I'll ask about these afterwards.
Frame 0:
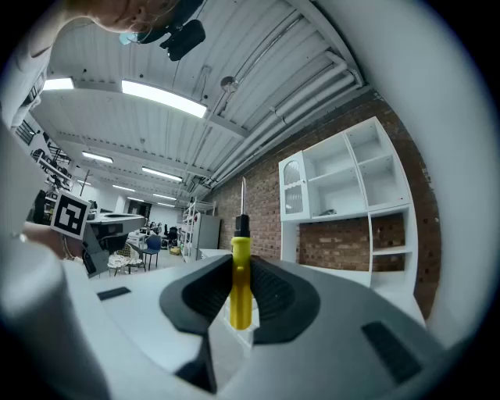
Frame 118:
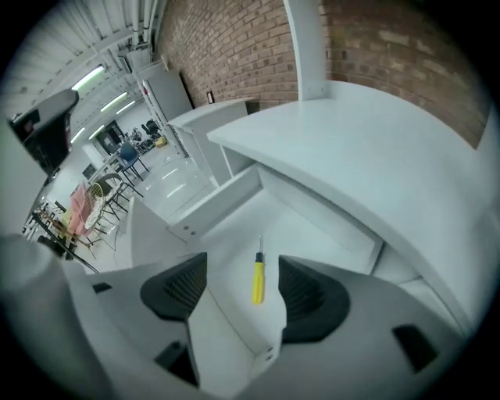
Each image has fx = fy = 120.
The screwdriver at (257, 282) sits 0.194 metres from the camera.
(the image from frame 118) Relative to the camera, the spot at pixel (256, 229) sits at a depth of 0.281 metres.
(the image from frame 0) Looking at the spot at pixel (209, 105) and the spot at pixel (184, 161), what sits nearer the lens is the spot at pixel (209, 105).
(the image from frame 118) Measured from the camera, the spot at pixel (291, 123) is 0.177 metres away.
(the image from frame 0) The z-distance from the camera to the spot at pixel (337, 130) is 1.042 metres.
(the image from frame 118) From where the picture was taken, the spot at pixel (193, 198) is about 1.311 metres away.
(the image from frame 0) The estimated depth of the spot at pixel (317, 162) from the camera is 1.144 metres.
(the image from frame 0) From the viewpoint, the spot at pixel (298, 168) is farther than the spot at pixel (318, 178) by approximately 0.177 metres.
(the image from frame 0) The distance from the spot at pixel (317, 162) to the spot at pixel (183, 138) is 2.472 metres.
